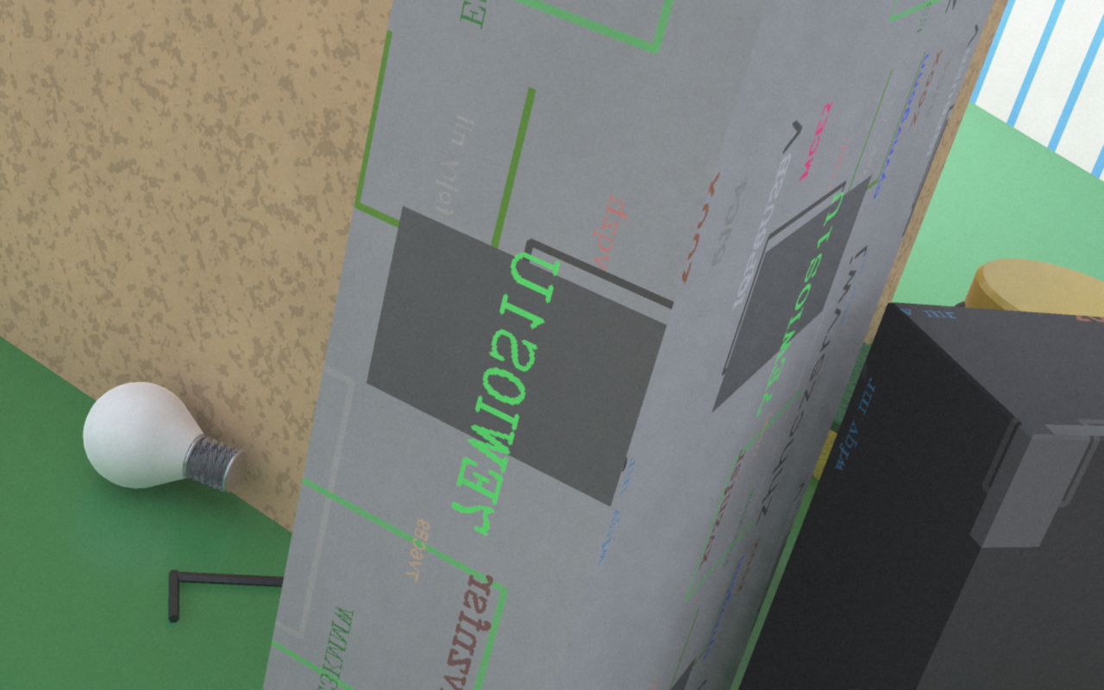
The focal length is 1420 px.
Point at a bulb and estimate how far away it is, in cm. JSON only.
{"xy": [155, 441], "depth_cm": 50.0}
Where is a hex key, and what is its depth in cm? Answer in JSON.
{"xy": [211, 580], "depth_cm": 48.2}
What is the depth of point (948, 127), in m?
0.730
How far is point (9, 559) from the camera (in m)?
0.470
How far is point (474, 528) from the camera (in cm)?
25.5
